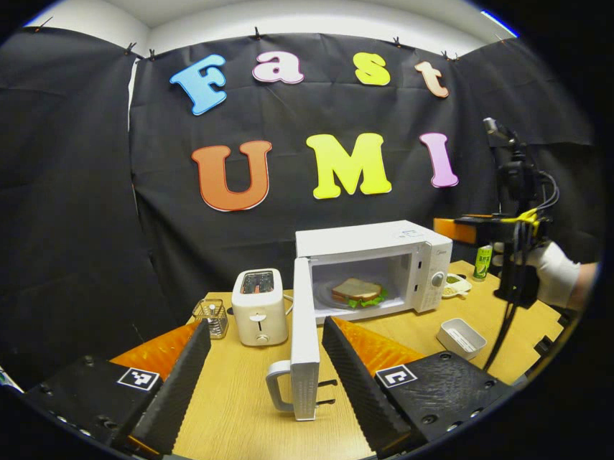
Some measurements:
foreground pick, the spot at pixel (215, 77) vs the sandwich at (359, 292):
the sandwich at (359, 292)
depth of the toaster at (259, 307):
462 millimetres
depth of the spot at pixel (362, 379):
78 millimetres
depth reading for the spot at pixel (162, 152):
717 millimetres
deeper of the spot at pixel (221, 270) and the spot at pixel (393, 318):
the spot at pixel (221, 270)
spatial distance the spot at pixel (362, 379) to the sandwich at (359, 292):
549 millimetres
